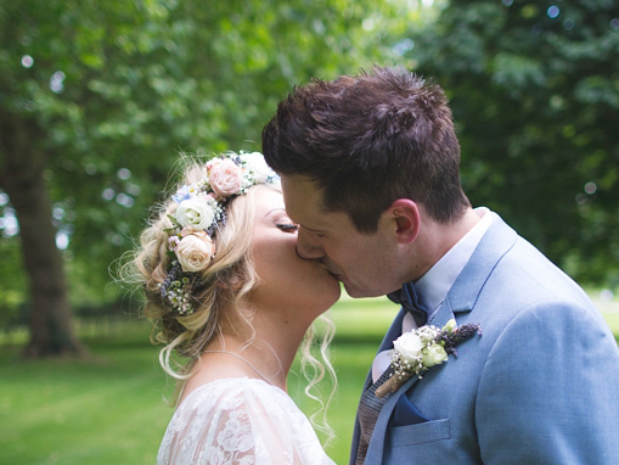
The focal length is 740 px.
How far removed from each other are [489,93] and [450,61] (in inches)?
63.0

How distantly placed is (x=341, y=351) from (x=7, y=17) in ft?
50.1

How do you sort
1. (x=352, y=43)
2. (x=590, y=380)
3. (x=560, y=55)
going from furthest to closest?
(x=560, y=55) → (x=352, y=43) → (x=590, y=380)

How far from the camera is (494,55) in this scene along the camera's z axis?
54.2ft

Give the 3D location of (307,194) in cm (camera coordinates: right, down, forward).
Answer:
(0, -9, 174)

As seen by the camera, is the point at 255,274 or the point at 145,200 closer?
the point at 255,274

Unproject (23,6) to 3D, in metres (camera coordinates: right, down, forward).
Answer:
(-3.55, -2.80, 9.47)

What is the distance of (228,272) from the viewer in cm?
205

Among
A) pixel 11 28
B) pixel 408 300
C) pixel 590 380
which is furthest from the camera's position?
pixel 11 28

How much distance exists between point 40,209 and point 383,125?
59.7 ft

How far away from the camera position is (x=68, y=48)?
32.5 feet

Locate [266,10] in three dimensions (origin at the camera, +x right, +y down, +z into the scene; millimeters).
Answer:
(-539, -2851, 9720)

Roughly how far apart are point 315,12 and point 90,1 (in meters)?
2.95

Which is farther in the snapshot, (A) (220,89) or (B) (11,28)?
(A) (220,89)

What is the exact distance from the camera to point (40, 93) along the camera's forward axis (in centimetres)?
1217

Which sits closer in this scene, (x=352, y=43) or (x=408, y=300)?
(x=408, y=300)

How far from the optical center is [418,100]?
65.4 inches

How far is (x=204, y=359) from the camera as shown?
6.51ft

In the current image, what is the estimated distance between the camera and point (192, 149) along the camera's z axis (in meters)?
15.0

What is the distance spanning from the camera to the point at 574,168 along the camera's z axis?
1880cm

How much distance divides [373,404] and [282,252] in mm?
502

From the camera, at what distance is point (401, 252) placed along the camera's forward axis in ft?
5.77

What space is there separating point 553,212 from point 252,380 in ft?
59.5
